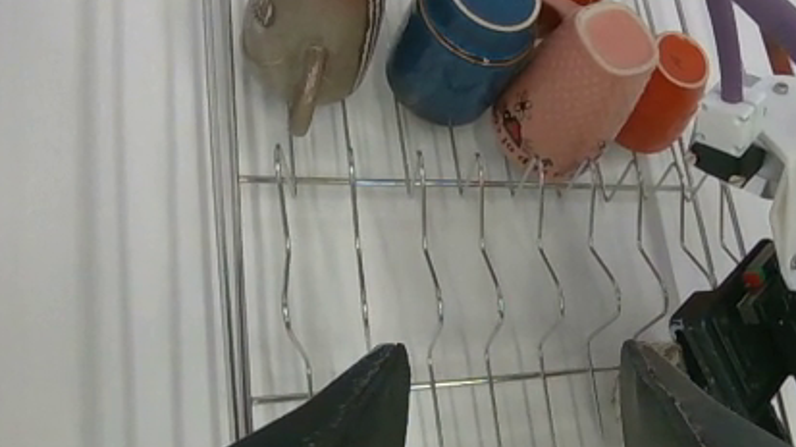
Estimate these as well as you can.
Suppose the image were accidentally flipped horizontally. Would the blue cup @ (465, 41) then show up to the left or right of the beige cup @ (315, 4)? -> left
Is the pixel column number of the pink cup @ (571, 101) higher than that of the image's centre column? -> yes
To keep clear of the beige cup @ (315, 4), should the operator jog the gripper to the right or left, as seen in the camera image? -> right
